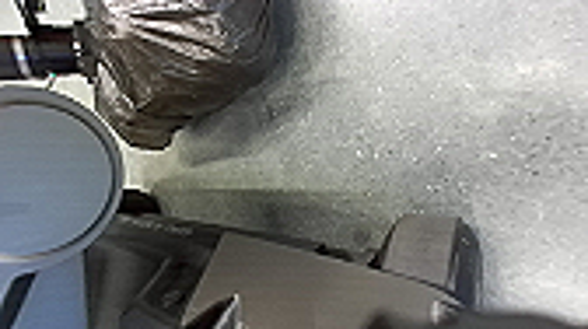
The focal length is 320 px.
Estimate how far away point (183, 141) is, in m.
0.58
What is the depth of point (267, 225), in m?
0.49
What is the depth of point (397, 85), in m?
0.35
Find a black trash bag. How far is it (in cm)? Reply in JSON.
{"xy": [183, 50], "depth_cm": 34.1}
